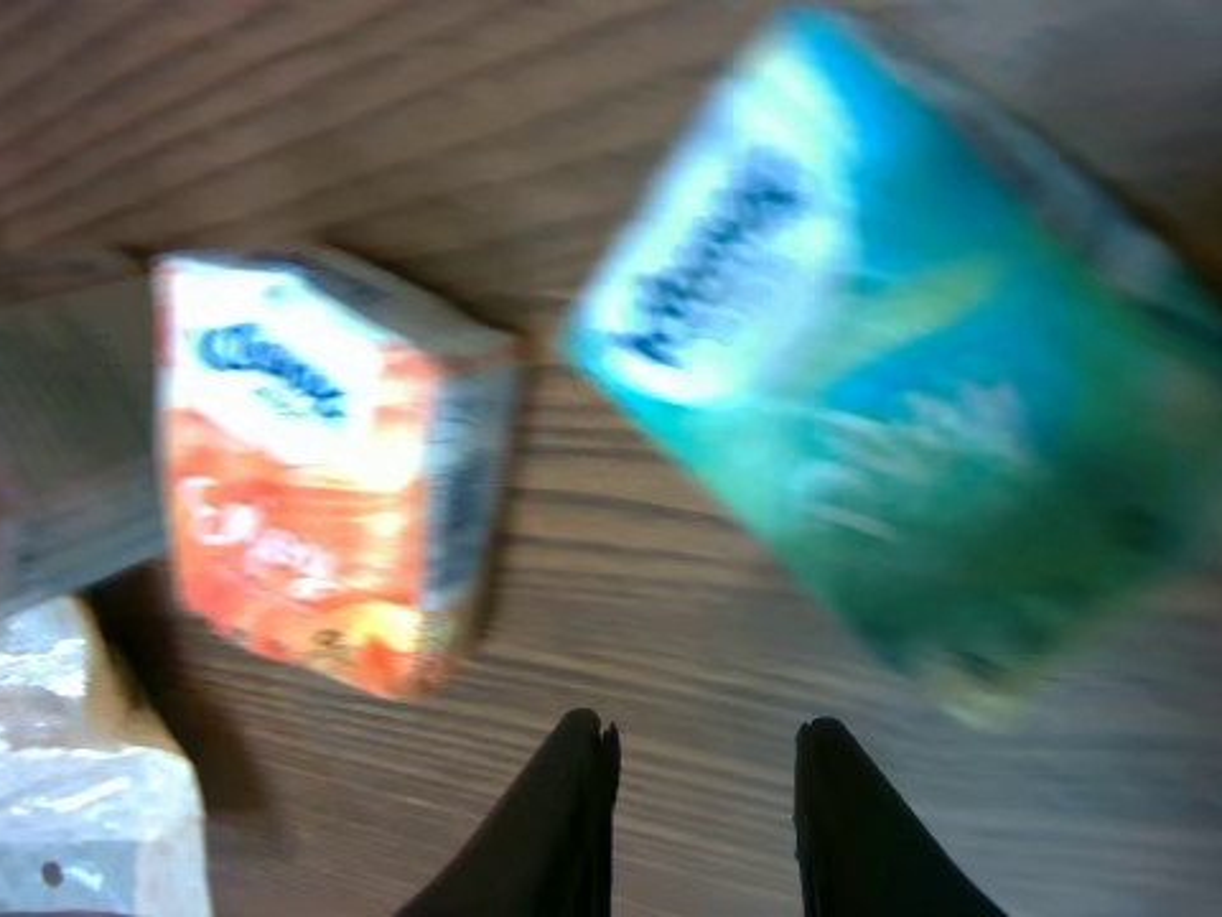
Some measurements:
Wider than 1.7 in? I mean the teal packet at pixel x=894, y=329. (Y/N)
Y
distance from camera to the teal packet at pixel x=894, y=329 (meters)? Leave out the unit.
0.088
